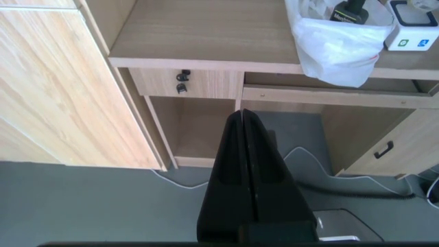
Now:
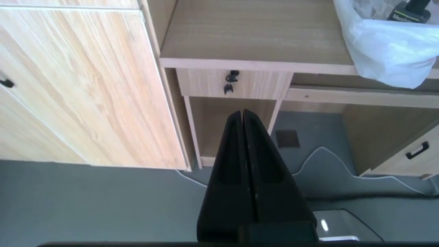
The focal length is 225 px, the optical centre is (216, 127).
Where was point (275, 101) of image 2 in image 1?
[234, 100]
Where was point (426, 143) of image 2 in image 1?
[391, 142]
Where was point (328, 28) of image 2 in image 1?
[282, 28]
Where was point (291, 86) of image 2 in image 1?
[245, 85]
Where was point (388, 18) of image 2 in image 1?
[330, 17]
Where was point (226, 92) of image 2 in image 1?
[179, 91]
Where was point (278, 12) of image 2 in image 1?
[234, 12]
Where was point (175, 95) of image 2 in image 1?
[134, 94]
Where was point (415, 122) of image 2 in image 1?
[380, 122]
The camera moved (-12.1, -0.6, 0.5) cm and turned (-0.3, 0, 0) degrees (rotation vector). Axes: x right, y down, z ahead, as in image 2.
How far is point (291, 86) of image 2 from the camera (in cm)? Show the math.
In image 1: (245, 85)
Lens distortion: small
With the camera's turn undone = (245, 85) rotated by (0.3, 0, 0) degrees = (245, 84)
Shift in x = 245 − 291 = -46 px
Pixels from centre = 245 − 216 = 29 px
Depth = (focal length × move right − pixels from centre × move ahead) / shift = (225 × (-12.1) − 29 × 0.5) / (-46) = (-2722.5 − 14.5) / (-46) = -2737 / (-46) = 59.5 cm
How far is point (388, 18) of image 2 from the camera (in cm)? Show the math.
In image 1: (330, 17)
Lens distortion: small
With the camera's turn undone = (330, 17) rotated by (0.3, 0, 0) degrees = (330, 16)
Shift in x = 330 − 388 = -58 px
Pixels from centre = 330 − 216 = 114 px
Depth = (focal length × move right − pixels from centre × move ahead) / shift = (225 × (-12.1) − 114 × 0.5) / (-58) = (-2722.5 − 57) / (-58) = -2779.5 / (-58) = 47.9 cm
